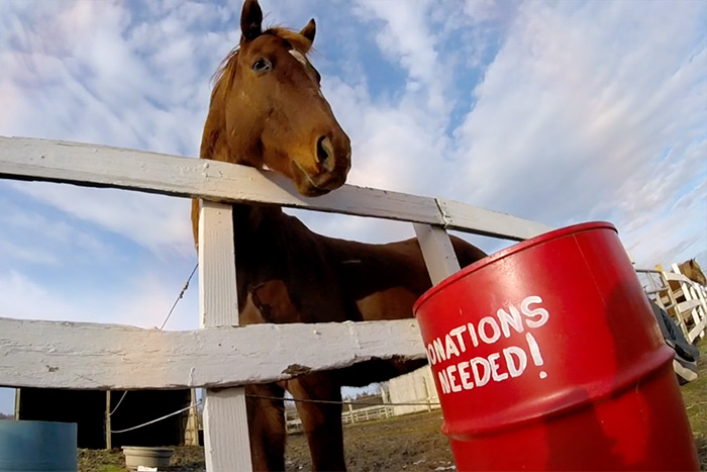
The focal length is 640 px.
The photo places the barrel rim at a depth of 1.73 m.
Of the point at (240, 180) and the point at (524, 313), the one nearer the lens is the point at (524, 313).
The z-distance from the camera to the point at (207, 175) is 2.09 m.
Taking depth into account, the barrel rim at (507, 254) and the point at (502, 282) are 0.08 m apart.
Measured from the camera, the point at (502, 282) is 1.73 m away.
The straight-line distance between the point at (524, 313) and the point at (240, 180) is 1.05 m.
